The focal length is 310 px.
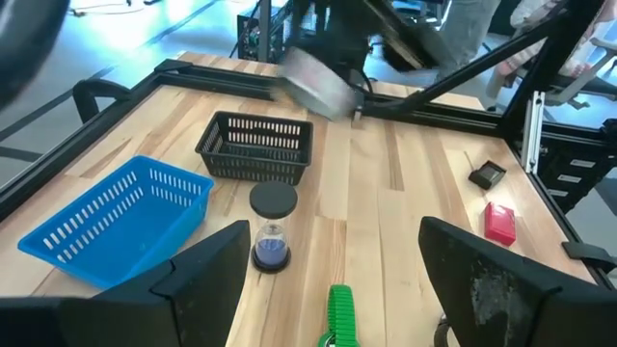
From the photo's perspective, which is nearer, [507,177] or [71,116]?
[507,177]

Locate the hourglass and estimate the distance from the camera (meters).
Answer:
(273, 229), 0.322 meters

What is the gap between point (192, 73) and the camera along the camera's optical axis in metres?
0.678

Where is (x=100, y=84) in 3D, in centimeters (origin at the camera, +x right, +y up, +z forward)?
(-36.5, 16.1, 53.8)

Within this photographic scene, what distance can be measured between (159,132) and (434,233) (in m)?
0.525

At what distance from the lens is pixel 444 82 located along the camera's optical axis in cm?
58.5

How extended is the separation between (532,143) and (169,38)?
131.40 inches

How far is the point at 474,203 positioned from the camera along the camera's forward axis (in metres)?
0.476

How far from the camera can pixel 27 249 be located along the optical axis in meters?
0.274

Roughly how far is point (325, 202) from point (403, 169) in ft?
0.537

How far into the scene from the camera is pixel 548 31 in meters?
0.503

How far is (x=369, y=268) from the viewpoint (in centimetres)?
36.9

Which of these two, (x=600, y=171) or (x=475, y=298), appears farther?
(x=600, y=171)

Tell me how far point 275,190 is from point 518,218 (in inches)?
15.00

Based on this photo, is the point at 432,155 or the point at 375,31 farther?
the point at 432,155

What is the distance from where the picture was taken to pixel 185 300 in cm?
6.1

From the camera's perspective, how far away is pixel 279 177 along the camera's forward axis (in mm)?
446

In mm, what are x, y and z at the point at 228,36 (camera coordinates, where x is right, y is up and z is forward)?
(-866, 1490, 3294)
